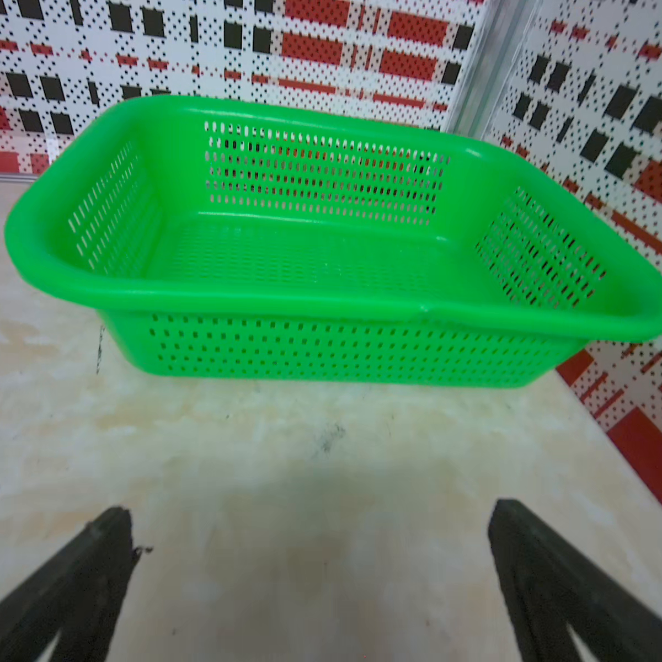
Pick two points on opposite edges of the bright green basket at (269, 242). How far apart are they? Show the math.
Real span ~ 35.9 cm
Edge pixels: (6, 228), (638, 255)
Span in the image = sqrt((638 - 6)**2 + (255 - 228)**2) = 633 px
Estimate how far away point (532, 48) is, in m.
0.391
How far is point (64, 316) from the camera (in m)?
0.265
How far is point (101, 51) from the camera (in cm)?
38.1
